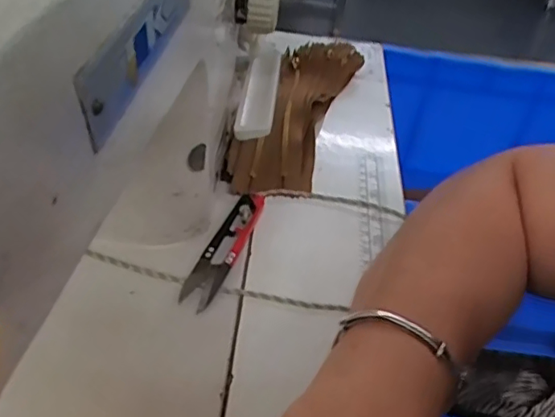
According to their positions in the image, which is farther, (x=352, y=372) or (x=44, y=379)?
(x=44, y=379)

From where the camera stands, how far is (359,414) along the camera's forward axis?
9.27 inches

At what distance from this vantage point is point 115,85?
16.9 cm

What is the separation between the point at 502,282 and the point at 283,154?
201 mm

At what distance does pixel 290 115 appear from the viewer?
0.475 metres

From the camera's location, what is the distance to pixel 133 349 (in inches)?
12.49

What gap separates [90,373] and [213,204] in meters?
0.142

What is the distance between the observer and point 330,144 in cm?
47.1

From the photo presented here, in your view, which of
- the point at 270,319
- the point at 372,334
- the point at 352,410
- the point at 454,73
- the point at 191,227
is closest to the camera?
the point at 352,410

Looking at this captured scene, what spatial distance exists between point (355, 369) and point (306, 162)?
0.218m

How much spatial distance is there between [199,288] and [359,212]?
13.7cm

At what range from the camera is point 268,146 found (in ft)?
1.455

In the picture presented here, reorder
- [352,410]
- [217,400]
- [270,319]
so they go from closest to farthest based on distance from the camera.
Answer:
[352,410] < [217,400] < [270,319]

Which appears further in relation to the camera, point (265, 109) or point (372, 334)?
point (265, 109)

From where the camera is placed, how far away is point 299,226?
40.6 cm

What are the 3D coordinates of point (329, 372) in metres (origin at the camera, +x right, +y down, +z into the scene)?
(0.023, 0.073, 0.259)

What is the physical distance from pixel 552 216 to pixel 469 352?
0.294ft

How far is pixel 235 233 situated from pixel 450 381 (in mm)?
175

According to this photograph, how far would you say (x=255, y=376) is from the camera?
1.027 feet

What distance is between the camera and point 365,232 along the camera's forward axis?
41.3cm

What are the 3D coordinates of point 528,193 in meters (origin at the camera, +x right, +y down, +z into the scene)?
(0.142, -0.008, 0.327)

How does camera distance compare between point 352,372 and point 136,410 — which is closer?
point 352,372

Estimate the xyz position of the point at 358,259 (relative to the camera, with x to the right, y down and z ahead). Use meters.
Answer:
(0.054, 0.034, 0.390)
